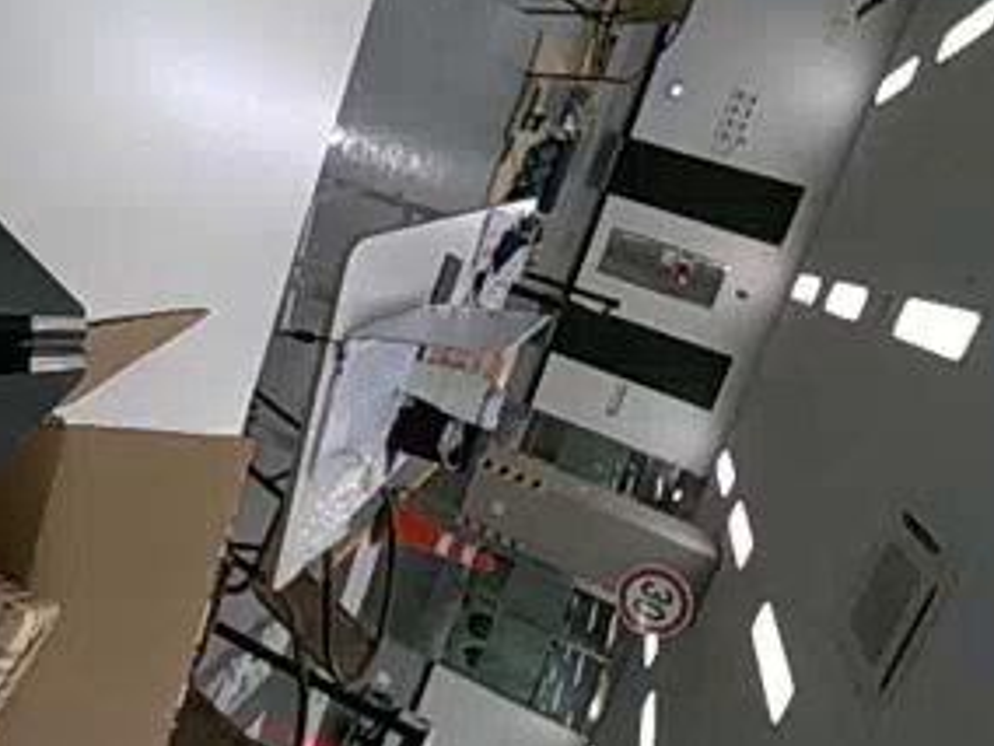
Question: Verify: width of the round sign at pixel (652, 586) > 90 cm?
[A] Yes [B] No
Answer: B

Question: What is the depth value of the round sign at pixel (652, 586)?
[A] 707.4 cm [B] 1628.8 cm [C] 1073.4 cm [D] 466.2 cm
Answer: D

